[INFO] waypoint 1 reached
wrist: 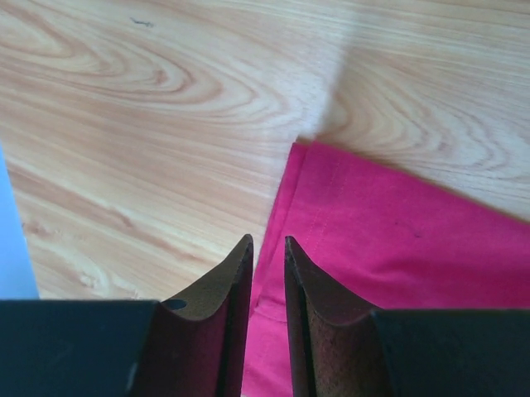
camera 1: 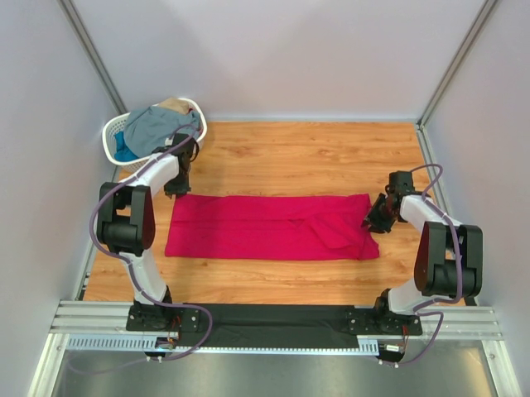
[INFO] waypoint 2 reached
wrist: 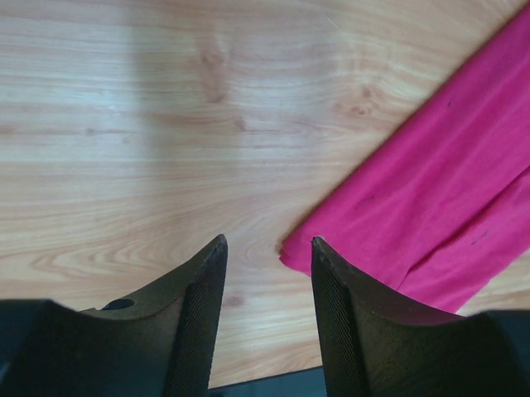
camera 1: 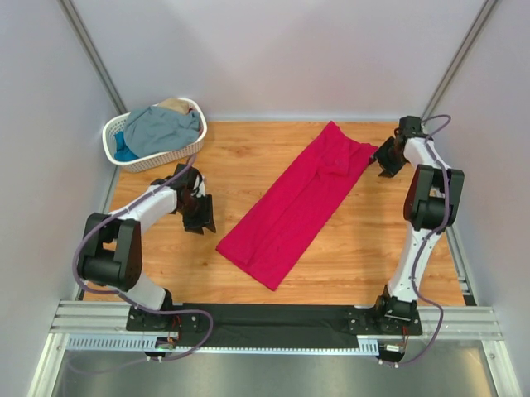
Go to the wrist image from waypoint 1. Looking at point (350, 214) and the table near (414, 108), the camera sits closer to the table near (414, 108).
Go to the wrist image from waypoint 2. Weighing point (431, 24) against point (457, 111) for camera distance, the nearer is point (431, 24).
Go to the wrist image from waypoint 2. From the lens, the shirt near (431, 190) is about 24.2 cm away.
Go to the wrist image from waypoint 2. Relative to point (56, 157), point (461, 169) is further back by 7.8 cm.
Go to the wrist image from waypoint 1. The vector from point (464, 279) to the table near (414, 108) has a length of 9.5 cm.
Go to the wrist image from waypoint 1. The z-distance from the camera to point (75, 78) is 19.5 cm.
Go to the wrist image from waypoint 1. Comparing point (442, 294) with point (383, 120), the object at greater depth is point (442, 294).
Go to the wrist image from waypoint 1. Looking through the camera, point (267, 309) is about 22.6 cm away.
